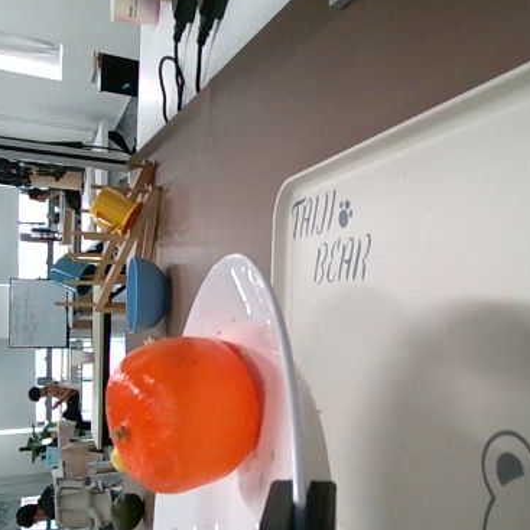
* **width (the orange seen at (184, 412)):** 7 centimetres
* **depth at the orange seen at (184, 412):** 23 centimetres
